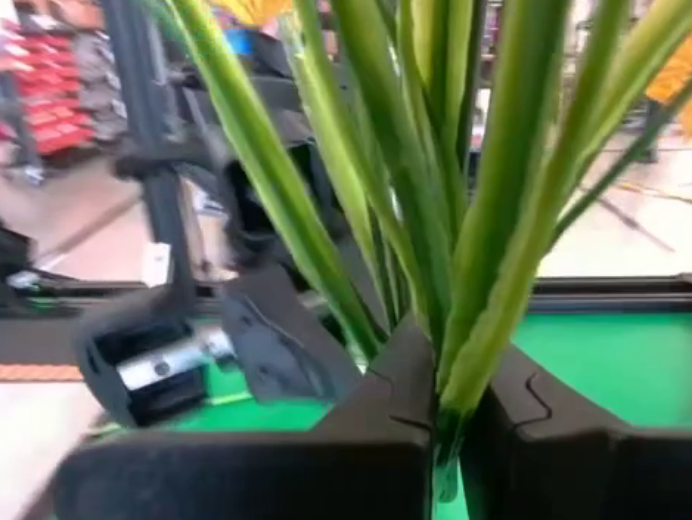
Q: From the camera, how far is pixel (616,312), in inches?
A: 23.8 inches
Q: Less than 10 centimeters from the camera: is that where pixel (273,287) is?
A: nope
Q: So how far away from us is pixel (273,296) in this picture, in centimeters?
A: 19.5 centimeters
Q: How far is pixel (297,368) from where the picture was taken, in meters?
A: 0.196 meters
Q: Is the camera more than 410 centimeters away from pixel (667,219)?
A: nope
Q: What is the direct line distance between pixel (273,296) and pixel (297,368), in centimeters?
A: 3.1 centimeters
